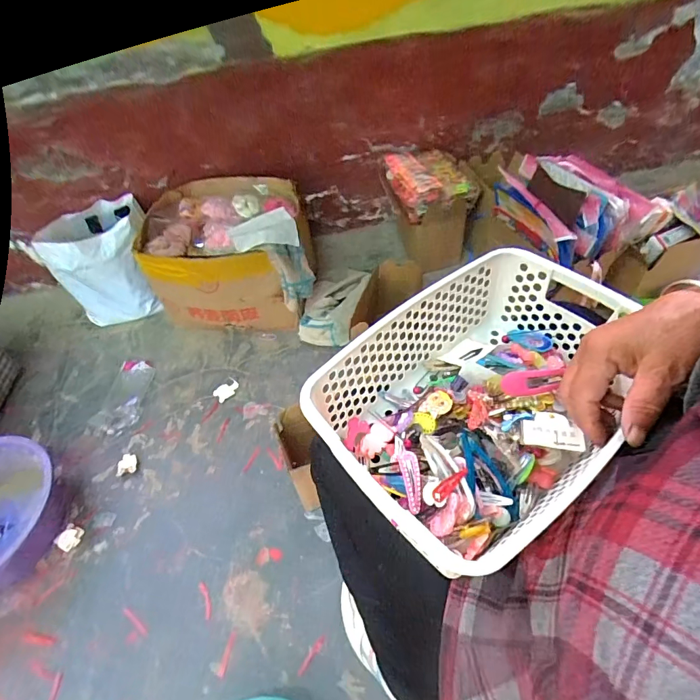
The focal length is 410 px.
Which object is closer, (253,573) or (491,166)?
(253,573)

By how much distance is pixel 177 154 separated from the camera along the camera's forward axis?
3.834 feet

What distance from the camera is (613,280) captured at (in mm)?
917

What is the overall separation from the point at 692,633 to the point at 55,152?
1445mm

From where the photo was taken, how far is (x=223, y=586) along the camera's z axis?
705 mm

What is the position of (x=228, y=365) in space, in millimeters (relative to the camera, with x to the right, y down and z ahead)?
(-314, 41, 1060)

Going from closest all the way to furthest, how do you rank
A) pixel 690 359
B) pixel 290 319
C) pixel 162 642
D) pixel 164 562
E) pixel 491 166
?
1. pixel 690 359
2. pixel 162 642
3. pixel 164 562
4. pixel 290 319
5. pixel 491 166

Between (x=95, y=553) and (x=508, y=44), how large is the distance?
1489mm

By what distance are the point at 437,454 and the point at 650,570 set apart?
7.70 inches

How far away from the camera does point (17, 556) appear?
29.66 inches

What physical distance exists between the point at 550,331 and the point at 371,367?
0.207 m

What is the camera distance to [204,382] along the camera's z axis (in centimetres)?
102.5

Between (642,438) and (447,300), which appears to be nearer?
(642,438)

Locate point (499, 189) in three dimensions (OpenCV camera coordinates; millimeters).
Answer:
(330, -354, 903)

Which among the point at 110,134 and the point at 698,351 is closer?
the point at 698,351

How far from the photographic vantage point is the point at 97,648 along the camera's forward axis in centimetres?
66.1

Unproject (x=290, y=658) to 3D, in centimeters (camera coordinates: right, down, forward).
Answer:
(-9.2, 47.6, 63.3)

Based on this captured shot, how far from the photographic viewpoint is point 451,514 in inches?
12.84

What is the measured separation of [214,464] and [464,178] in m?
0.921

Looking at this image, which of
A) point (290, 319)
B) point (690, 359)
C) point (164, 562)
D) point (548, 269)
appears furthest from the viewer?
point (290, 319)

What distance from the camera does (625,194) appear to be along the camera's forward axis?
2.565 ft

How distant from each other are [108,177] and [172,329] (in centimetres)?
45.8

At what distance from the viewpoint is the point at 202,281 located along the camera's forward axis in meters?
0.967
